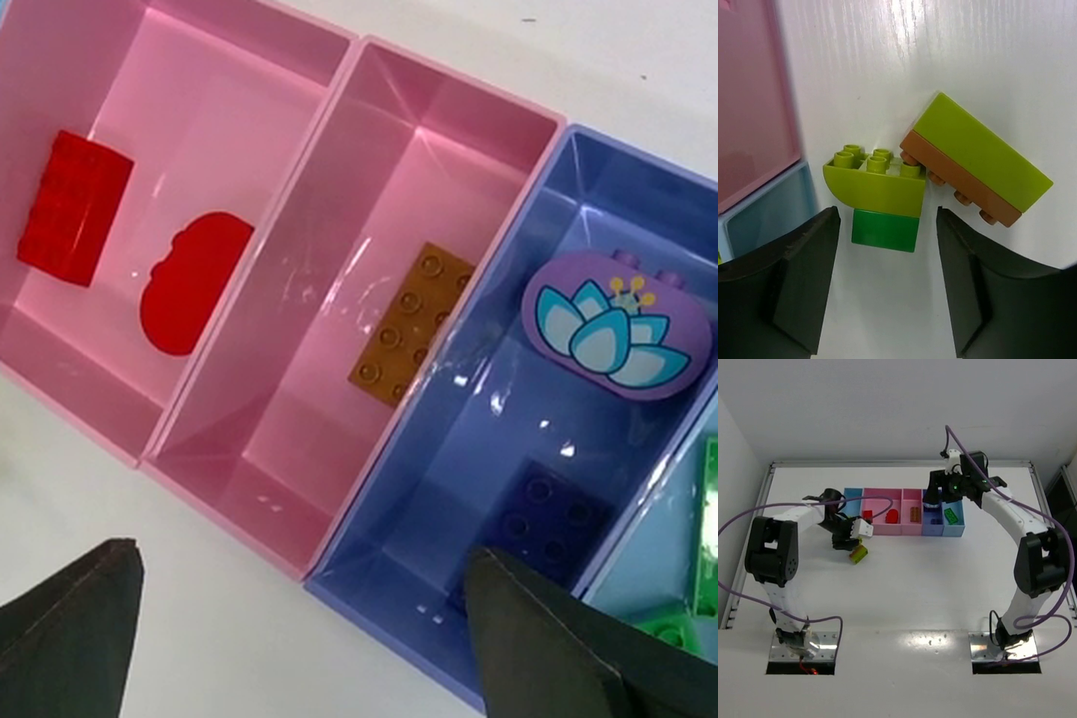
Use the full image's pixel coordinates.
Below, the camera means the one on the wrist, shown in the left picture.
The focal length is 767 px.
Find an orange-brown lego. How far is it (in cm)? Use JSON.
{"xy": [411, 323], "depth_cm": 30.1}
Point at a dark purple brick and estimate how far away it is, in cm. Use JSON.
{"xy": [550, 513], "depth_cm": 28.5}
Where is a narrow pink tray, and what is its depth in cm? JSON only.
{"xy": [261, 447], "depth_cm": 33.5}
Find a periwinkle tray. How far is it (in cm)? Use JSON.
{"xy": [452, 563], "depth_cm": 30.6}
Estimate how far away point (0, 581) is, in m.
0.392
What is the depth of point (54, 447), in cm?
38.0
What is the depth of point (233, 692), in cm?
34.5
